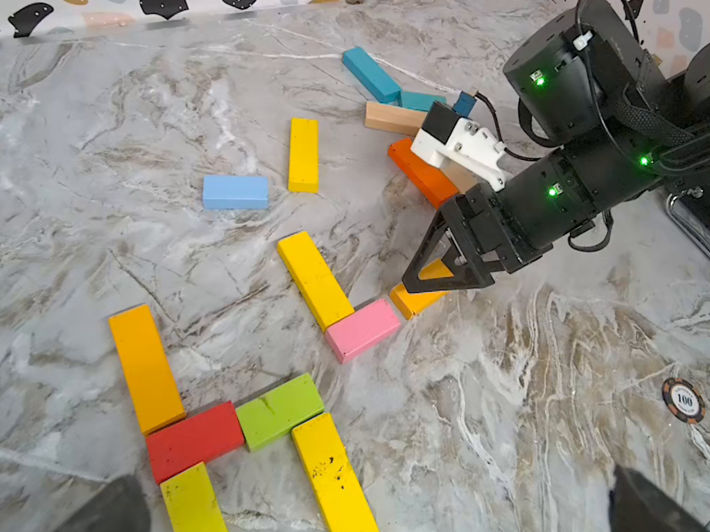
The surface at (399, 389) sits 390 mm from the camera.
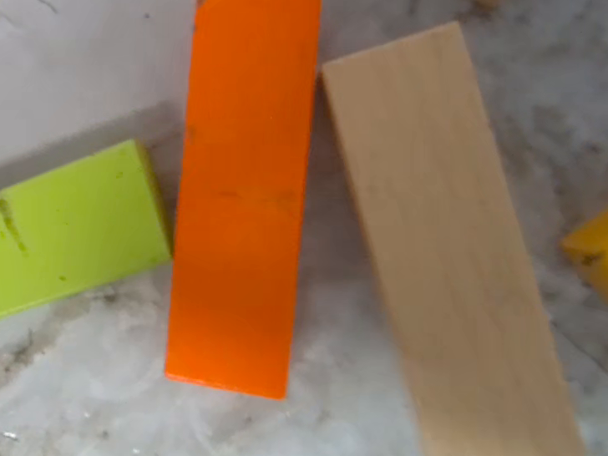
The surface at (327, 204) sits 150 mm from the camera.
